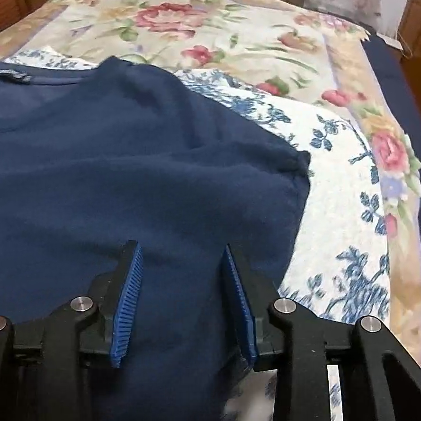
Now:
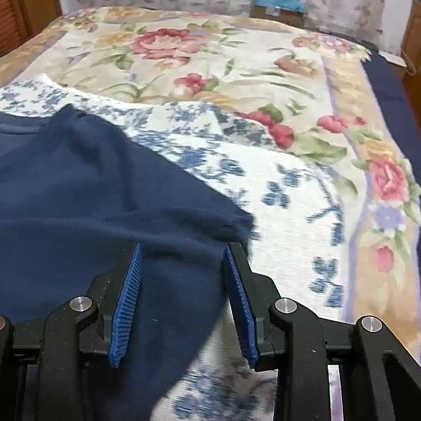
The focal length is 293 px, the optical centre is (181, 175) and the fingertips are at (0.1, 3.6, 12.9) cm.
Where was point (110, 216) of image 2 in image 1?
[175, 152]
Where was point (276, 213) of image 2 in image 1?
[323, 155]
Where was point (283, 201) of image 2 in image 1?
[327, 145]
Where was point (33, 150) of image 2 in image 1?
[78, 98]
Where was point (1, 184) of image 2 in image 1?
[45, 131]
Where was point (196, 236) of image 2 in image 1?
[261, 167]
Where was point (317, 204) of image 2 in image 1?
[355, 150]
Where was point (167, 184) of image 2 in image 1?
[228, 124]
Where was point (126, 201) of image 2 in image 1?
[188, 140]
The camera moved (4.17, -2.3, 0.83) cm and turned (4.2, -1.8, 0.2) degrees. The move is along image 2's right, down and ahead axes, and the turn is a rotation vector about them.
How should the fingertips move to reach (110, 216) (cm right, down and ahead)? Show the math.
Match in image 1: (175, 152)
Lens distortion: small
With the camera's turn undone = (175, 152) rotated by (-4.2, 1.8, -0.2) degrees = (184, 174)
Shift in x = 184 - 110 = 74 px
Pixels from centre = 184 - 181 = 3 px
Depth = (focal length * move right - pixels from centre * move ahead) / shift = (293 * 4.17 - 3 * 0.83) / 74 = (1221.81 - 2.49) / 74 = 1219.32 / 74 = 16.5 cm
Right of the camera = (x - centre x) * depth / focal length = (110 - 181) * 16.5 / 293 = -4.0 cm
Down from the camera = (y - centre y) * depth / focal length = (216 - 175) * 16.5 / 293 = 2.3 cm
Offset = (right, down, depth) - fingertips = (-4.0, 2.3, 16.5) - (0.1, 3.6, 12.9) = (-4.1, -1.3, 3.6) cm
Would closing now pinch that exact spot? no
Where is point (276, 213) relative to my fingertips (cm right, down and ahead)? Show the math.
Match in image 1: (323, 155)
Lens distortion: too large to triangulate
Depth ~ 16.5 cm
Right of the camera ~ 5.6 cm
Down from the camera ~ 2.3 cm
Offset = (right, down, depth) - fingertips = (5.6, 2.3, 16.5) - (0.1, 3.6, 12.9) = (5.5, -1.3, 3.6) cm
Would closing now pinch that exact spot? no
